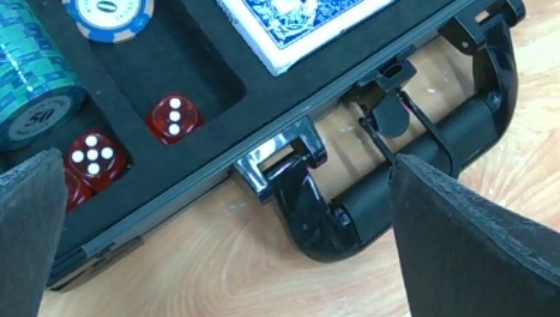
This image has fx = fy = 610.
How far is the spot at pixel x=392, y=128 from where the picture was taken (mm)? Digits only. 273
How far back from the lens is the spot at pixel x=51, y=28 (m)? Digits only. 0.23
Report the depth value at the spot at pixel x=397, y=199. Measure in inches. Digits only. 6
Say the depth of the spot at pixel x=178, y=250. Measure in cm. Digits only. 27
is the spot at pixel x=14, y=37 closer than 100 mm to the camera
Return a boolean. false
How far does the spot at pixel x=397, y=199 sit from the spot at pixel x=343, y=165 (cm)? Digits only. 14
